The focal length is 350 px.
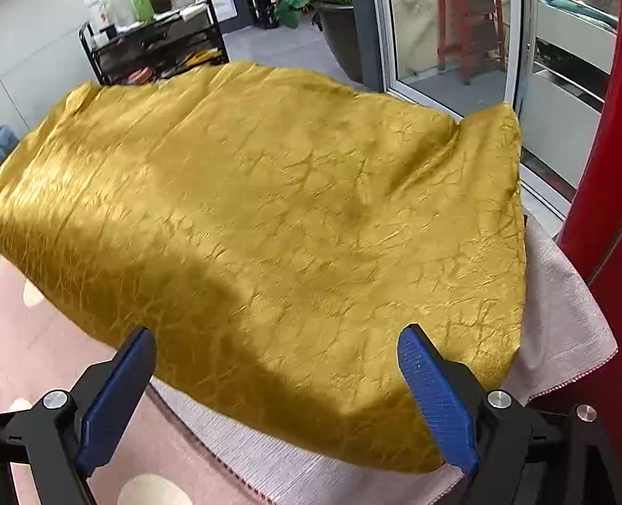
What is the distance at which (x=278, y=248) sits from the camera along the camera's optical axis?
0.17m

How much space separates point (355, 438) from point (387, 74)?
193.8 centimetres

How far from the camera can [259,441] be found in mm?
194

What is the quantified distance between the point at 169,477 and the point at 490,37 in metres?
2.45

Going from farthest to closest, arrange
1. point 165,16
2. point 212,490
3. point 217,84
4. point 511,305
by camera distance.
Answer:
1. point 165,16
2. point 217,84
3. point 212,490
4. point 511,305

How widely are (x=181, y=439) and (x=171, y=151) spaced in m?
0.19

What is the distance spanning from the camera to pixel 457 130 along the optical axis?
221 mm

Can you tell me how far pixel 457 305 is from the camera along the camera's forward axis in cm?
15.3

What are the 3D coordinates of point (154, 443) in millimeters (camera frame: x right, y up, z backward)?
(-103, -134, -194)

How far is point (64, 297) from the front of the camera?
0.657 feet

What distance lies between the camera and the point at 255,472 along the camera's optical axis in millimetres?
185

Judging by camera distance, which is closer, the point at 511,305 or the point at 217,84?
the point at 511,305

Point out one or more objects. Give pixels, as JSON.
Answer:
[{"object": "pale pink towel", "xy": [570, 319]}]

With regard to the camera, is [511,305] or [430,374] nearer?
[430,374]

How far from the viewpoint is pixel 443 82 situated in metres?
1.71

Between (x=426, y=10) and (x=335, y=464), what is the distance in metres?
2.04

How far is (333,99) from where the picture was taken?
22.9cm

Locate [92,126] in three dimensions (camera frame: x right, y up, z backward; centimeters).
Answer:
(-20.2, 11.6, -26.0)
